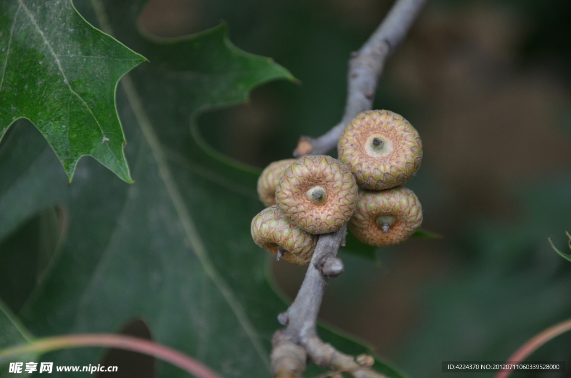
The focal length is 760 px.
the scaly acorn cap at pixel (x=381, y=149) width estimate - 0.016m
longest extent of the acorn cluster at pixel (x=343, y=190) - 0.037m
the scaly acorn cap at pixel (x=381, y=149) distance from lens - 0.147m
